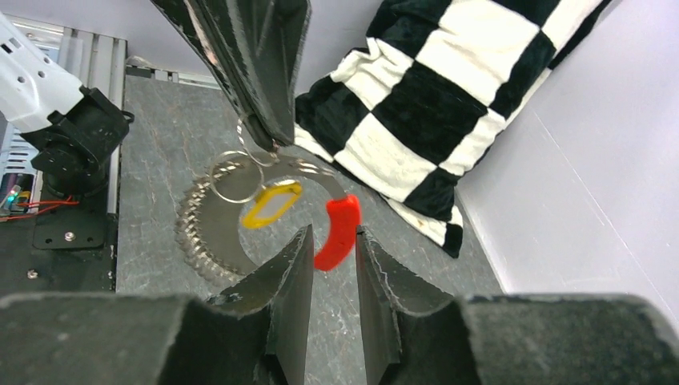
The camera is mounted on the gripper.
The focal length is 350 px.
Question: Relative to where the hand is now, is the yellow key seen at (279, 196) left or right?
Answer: left

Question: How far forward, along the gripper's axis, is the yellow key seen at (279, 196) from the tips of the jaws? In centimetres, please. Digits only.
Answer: 2.4

